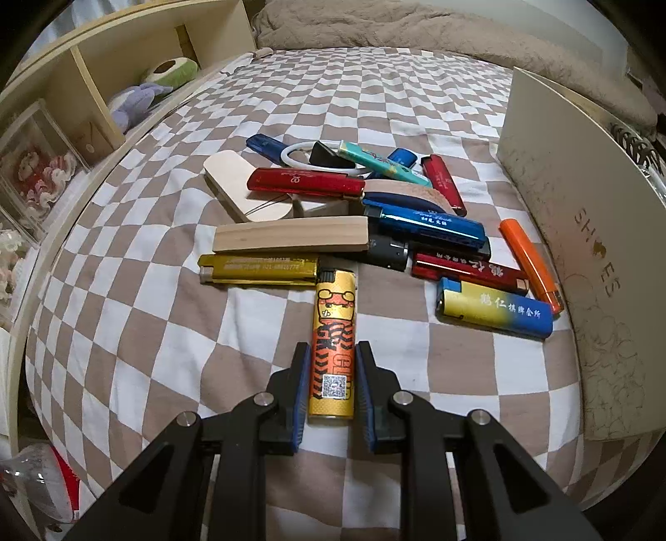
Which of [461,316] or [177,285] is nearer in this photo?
[461,316]

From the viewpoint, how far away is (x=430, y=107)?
29.0cm

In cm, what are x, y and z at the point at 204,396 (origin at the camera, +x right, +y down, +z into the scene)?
(-6.7, 5.8, 11.4)

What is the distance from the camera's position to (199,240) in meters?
0.163

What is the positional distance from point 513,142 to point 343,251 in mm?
222

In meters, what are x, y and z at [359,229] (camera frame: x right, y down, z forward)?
(0.016, -0.031, 0.139)

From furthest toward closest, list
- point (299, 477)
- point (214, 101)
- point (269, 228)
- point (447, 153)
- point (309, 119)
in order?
point (214, 101)
point (309, 119)
point (447, 153)
point (269, 228)
point (299, 477)

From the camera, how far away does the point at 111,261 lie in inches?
6.61

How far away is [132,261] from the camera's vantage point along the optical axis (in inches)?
6.49

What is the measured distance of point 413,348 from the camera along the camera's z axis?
124 mm

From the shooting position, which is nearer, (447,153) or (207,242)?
(207,242)

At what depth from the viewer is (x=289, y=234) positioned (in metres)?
0.144

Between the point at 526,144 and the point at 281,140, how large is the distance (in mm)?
249

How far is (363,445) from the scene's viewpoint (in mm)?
101

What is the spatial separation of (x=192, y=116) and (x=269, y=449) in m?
0.484

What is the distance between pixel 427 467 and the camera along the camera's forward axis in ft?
0.159

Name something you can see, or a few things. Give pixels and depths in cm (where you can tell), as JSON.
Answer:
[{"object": "yellow-and-blue lighter", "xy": [495, 308], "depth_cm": 12.0}, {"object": "gold lighter", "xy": [259, 269], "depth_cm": 14.4}, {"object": "cream box", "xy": [583, 233]}, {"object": "checkered bedspread", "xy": [167, 325], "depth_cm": 13.6}, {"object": "orange lighter", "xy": [531, 260], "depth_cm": 13.9}, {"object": "yellow tiger lighter", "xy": [334, 341], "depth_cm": 11.6}]

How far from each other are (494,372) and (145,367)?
203mm
